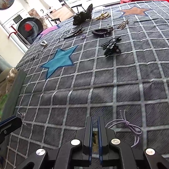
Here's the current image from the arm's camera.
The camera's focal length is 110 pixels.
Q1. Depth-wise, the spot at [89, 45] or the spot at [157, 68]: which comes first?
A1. spot at [157, 68]

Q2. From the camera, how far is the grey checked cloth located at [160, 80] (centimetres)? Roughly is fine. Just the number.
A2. 15

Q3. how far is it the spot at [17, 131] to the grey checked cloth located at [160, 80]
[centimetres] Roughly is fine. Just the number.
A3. 32

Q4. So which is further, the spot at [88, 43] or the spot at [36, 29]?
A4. spot at [36, 29]

